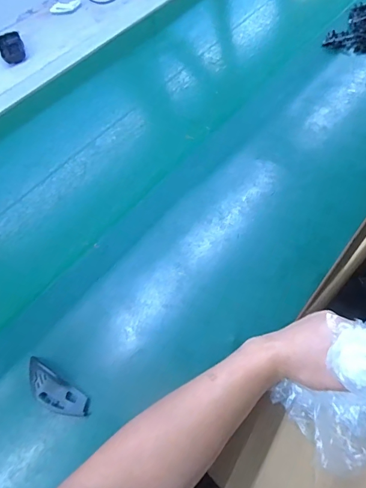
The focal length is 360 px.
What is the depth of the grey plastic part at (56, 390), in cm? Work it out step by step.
Opposite edges: (28, 369), (87, 414)
Physical span ~ 9.2 cm
Span in the image = sqrt((87 - 28)**2 + (414 - 369)**2) = 74 px
Distance from the camera = focal length * physical span / span in the image = 360 * 9.2 / 74 = 44.8 cm
